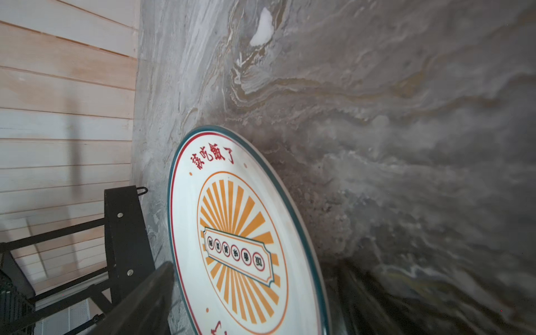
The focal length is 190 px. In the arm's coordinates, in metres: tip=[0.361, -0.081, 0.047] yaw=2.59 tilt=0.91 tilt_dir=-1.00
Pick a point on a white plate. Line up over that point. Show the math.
White plate: at (244, 257)
Going straight down, the gripper lands at: (285, 251)
Gap right in the image ~ -0.043 m
Gap up in the image ~ -0.024 m
Image right, in the arm's axes = (cos(yaw), sin(yaw)) = (cos(2.59), sin(2.59)) = (-0.852, 0.524)
Image up, in the arm's axes = (-sin(yaw), cos(yaw)) = (-0.524, -0.852)
Move = gap right * image right + gap up * image up = -0.043 * (-0.852, 0.524) + (-0.024) * (-0.524, -0.852) = (0.049, -0.002) m
Target = tip + move = (0.361, -0.081) + (0.049, -0.002) = (0.410, -0.083) m
Length of the move = sqrt(0.049**2 + (-0.002)**2) = 0.049 m
Lined up before the move (within 0.02 m)? 0.049 >= 0.02, so no
